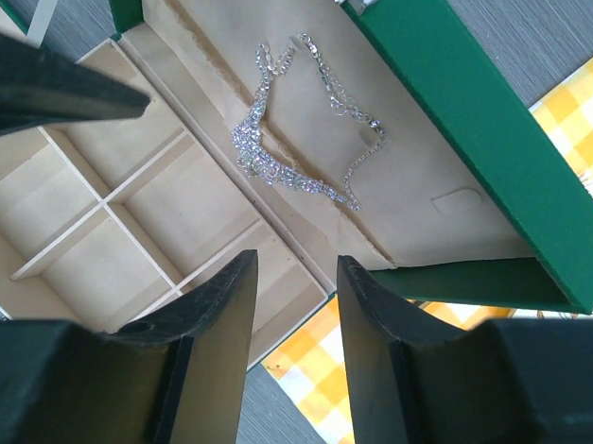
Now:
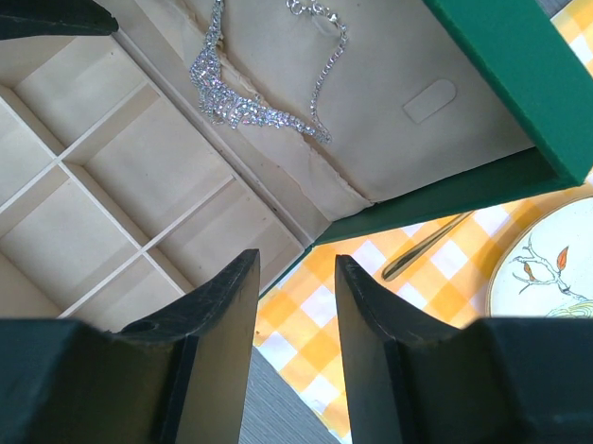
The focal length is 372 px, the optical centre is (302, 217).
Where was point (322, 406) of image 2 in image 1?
[335, 439]
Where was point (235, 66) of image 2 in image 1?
[276, 136]
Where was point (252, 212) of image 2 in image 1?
[278, 252]
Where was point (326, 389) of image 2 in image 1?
[341, 423]
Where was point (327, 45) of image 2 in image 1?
[365, 141]
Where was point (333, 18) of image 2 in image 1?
[373, 124]
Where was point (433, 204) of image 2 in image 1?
[455, 287]
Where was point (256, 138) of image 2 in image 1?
[289, 195]
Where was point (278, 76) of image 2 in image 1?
[315, 150]
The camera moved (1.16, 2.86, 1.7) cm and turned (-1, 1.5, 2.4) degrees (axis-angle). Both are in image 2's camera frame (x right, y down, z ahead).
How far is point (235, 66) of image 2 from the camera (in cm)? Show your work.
In image 1: (276, 136)
Lens distortion: small
Without the rotation = (276, 136) rotated by (1, -1.5, -2.4) degrees = (263, 130)
Parallax in y = 130 - 66 = 64 px
Pixels from centre = 130 - 217 = -87 px
Depth = (focal length · move down - pixels from centre · move ahead) / parallax = (372 · 2.86 - (-87) · 1.7) / 64 = (1063.92 - (-147.9)) / 64 = 1211.82 / 64 = 18.9 cm
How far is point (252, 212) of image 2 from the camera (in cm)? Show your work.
In image 1: (278, 252)
Lens distortion: small
Without the rotation = (278, 252) rotated by (1, -1.5, -2.4) degrees = (270, 247)
Parallax in y = 247 - 212 = 35 px
Pixels from centre = 247 - 217 = 30 px
Depth = (focal length · move down - pixels from centre · move ahead) / parallax = (372 · 2.86 - 30 · 1.7) / 35 = (1063.92 - 51) / 35 = 1012.92 / 35 = 28.9 cm
